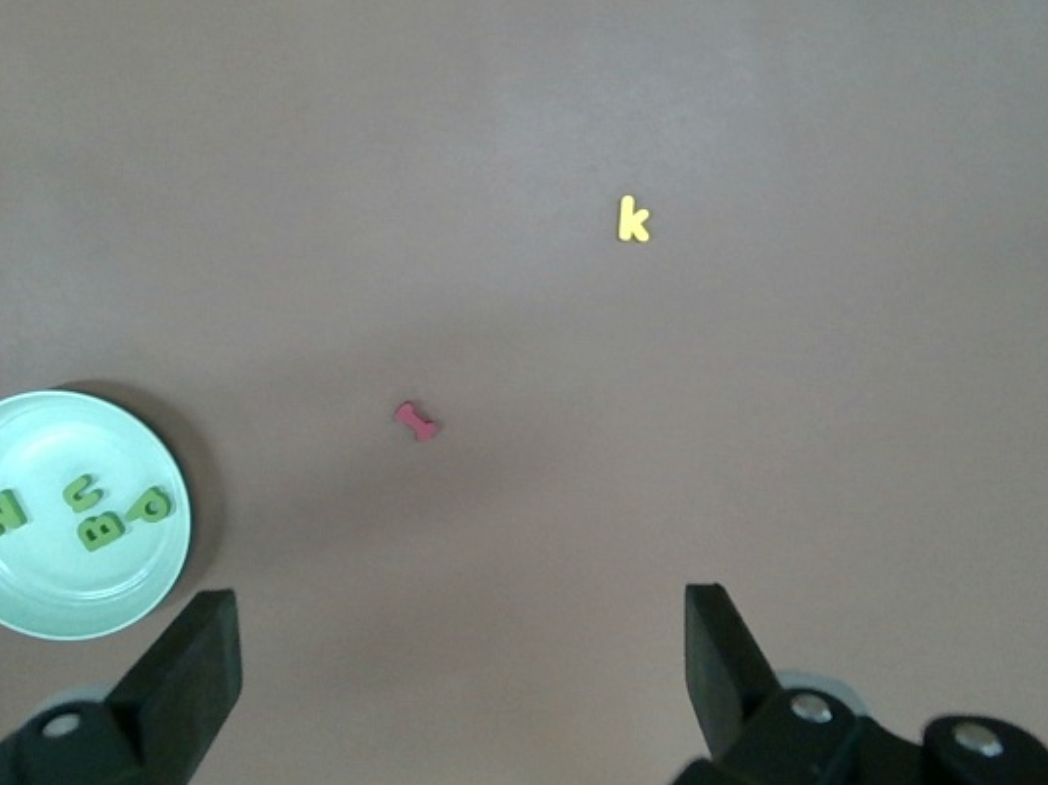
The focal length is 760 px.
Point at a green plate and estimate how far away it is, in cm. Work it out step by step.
Location: (59, 496)
Edges: (59, 392), (59, 639)
Apparent span = 639 - 392 = 247 px
Physical span ~ 19.8 cm
Depth = focal length * physical span / apparent span = 760 * 19.8 / 247 = 60.9 cm
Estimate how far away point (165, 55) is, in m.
0.56
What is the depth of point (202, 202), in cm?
57.4
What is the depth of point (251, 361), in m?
0.59
